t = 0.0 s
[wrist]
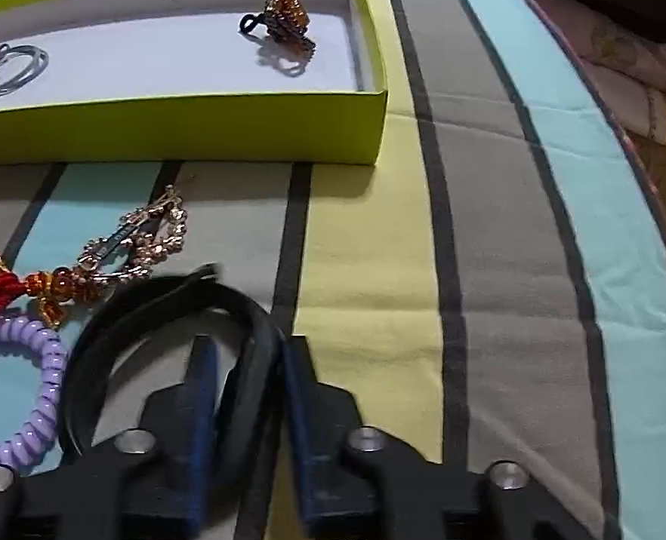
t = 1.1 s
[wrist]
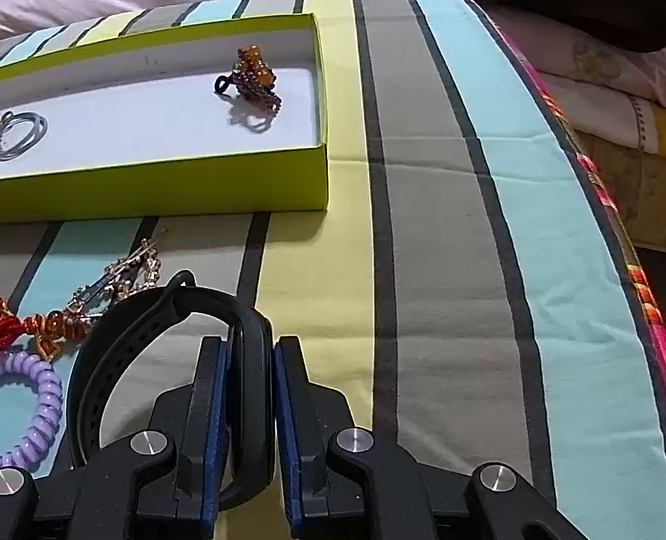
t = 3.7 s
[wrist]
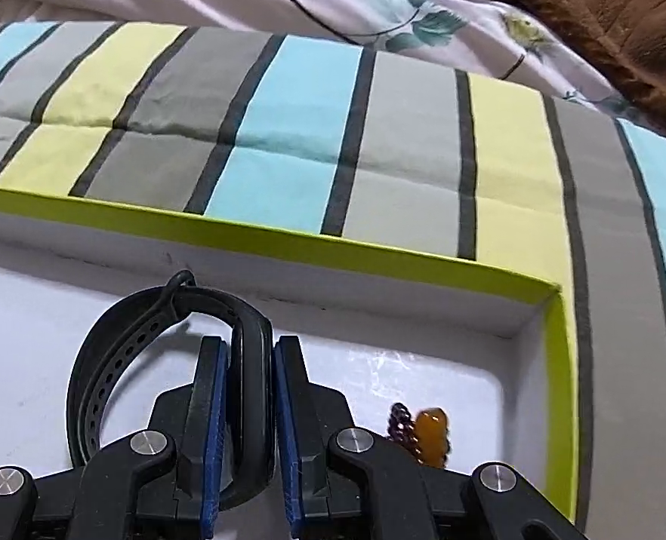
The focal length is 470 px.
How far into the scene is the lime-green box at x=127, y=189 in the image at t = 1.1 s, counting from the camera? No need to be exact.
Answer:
184 millimetres
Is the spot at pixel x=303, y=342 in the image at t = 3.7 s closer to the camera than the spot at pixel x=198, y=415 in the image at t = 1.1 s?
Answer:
no
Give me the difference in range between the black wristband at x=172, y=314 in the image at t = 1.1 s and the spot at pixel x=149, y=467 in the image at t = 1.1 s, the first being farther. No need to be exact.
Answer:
58 millimetres
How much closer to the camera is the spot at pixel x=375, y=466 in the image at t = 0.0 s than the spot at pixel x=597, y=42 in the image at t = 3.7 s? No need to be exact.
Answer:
249 millimetres
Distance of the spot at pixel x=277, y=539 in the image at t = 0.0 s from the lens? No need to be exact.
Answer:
102 millimetres
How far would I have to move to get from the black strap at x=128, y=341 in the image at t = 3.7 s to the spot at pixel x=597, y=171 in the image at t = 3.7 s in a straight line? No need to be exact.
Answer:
219 millimetres
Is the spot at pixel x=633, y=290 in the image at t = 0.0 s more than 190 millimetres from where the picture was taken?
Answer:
no
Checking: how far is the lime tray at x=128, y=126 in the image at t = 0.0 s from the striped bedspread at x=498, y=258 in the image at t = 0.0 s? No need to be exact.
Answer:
142 millimetres
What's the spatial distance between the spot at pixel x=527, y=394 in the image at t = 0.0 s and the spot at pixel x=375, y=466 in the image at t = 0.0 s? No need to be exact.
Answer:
72 millimetres
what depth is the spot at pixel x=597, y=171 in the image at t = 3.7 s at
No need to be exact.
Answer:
203 millimetres
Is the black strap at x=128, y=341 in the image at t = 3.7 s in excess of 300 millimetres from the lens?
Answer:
no
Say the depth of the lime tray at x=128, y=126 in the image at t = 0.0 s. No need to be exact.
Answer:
155 millimetres
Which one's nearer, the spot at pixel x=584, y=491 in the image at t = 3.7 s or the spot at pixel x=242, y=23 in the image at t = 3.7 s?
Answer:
the spot at pixel x=584, y=491 in the image at t = 3.7 s
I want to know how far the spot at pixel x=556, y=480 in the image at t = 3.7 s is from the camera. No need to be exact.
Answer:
103 millimetres
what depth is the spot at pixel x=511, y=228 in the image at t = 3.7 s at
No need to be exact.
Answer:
178 millimetres
